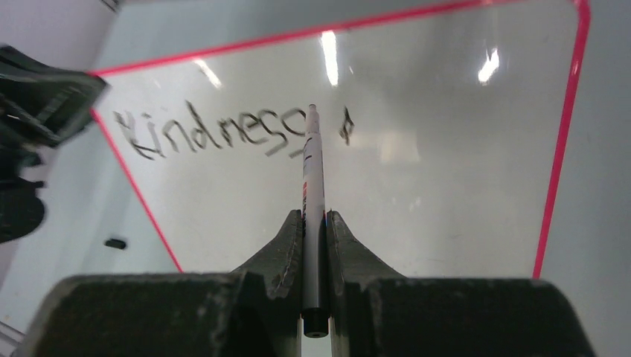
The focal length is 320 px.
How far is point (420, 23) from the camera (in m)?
0.214
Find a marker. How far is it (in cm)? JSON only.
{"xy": [316, 314], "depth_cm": 9.9}
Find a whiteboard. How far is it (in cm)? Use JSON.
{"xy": [443, 74], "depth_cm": 22.7}
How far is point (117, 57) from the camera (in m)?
0.687
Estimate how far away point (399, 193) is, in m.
0.285
